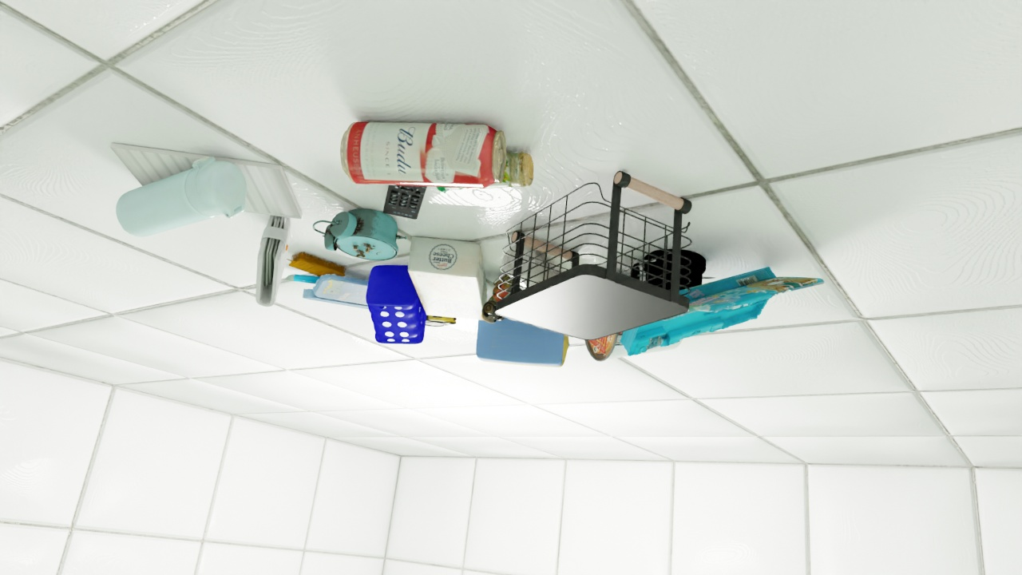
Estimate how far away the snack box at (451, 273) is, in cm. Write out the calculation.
Edges: (447, 239), (447, 317)
Real size ≈ 12.3 cm
Apparent size = 317 - 239 = 78 px
Focal length ≈ 730 px
Distance = focal length · real size / apparent size = 730 · 12.3 / 78 = 115.1 cm
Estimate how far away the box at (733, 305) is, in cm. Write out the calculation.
Edges: (619, 340), (821, 278)
Real size ≈ 28.5 cm
Apparent size = √((821 - 619)² + (340 - 278)²) = 211 px
Distance = focal length · real size / apparent size = 730 · 28.5 / 211 = 98.6 cm
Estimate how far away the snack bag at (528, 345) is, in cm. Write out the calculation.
Edges: (476, 336), (568, 347)
Real size ≈ 17.0 cm
Apparent size = √((568 - 476)² + (347 - 336)²) = 93 px
Distance = focal length · real size / apparent size = 730 · 17.0 / 93 = 133.4 cm
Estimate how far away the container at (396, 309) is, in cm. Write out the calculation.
Edges: (385, 264), (405, 344)
Real size ≈ 13.5 cm
Apparent size = √((405 - 385)² + (344 - 264)²) = 82 px
Distance = focal length · real size / apparent size = 730 · 13.5 / 82 = 120.2 cm
